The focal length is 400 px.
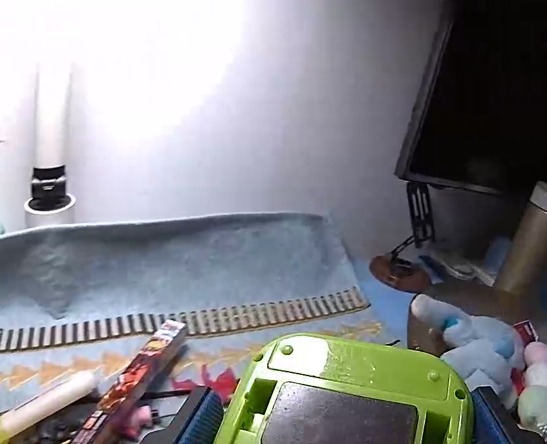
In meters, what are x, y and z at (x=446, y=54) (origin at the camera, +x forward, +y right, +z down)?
(0.339, 0.159, -0.171)

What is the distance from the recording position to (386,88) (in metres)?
0.461

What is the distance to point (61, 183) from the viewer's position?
289 millimetres

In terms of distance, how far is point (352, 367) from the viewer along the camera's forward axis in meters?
0.103

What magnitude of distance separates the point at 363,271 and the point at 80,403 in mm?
399

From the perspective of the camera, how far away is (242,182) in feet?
1.439

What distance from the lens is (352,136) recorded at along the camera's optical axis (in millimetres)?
472

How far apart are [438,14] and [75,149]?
1.466ft

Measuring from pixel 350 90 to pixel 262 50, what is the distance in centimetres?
11.8

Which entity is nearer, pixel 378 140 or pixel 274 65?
pixel 274 65

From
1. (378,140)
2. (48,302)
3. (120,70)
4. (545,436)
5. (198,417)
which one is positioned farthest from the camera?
(378,140)

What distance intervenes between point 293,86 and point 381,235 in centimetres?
25.3

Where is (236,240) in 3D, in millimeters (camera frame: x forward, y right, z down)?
(401, -37, 18)

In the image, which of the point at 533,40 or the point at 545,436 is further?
the point at 533,40

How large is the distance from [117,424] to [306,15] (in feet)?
1.328

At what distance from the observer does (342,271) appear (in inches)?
17.95

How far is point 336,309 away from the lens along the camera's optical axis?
16.57 inches

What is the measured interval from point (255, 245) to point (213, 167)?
0.095m

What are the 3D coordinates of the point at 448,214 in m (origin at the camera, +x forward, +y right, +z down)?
(0.591, 0.276, -0.018)

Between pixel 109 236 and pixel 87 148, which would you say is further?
pixel 87 148

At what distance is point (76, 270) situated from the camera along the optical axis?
31.3 centimetres

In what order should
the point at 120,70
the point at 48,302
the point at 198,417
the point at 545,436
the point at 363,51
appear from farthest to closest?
the point at 363,51 > the point at 120,70 > the point at 48,302 > the point at 545,436 > the point at 198,417

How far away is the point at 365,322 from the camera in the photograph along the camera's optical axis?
409 millimetres
